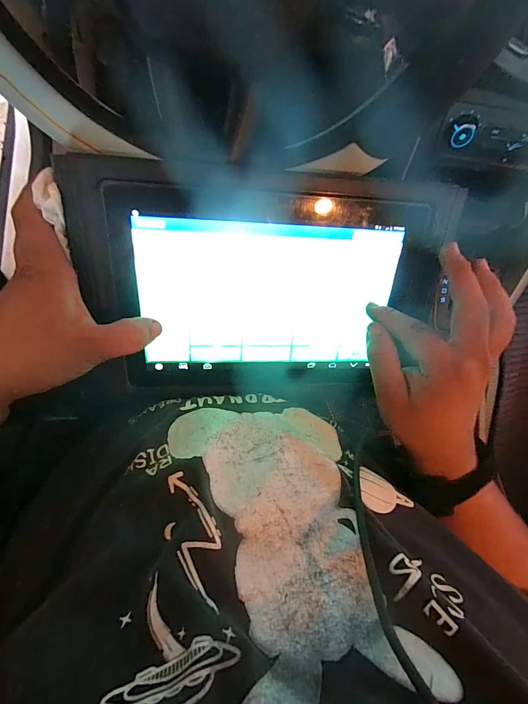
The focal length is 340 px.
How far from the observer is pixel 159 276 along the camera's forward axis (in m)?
0.271

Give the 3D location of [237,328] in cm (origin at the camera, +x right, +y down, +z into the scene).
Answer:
(-2.4, -2.1, 30.2)

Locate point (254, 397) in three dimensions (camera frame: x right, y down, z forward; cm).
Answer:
(-0.8, 4.1, 29.8)

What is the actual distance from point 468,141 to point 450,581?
0.448 metres

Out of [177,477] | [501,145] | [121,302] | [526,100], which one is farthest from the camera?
[501,145]

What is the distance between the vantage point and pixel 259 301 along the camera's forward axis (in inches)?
11.70

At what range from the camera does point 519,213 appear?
1.336 feet

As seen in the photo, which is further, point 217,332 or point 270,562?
point 217,332

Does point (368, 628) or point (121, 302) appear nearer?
point (368, 628)

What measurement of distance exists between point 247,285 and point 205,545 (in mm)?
197

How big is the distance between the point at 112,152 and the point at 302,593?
1.072 feet

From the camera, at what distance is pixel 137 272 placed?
264mm

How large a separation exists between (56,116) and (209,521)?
28.8 cm

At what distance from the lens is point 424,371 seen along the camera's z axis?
0.867 feet

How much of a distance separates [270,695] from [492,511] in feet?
0.851

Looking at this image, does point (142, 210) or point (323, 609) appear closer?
point (323, 609)

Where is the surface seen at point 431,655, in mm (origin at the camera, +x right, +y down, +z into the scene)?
(82, 148, 164)

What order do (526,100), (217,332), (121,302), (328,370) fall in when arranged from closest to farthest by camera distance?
(121,302)
(217,332)
(328,370)
(526,100)

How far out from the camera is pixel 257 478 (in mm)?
222

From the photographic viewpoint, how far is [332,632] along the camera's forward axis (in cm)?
17.3

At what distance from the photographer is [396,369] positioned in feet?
0.914

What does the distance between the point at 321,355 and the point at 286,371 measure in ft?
0.124

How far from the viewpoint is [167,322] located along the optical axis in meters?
0.289
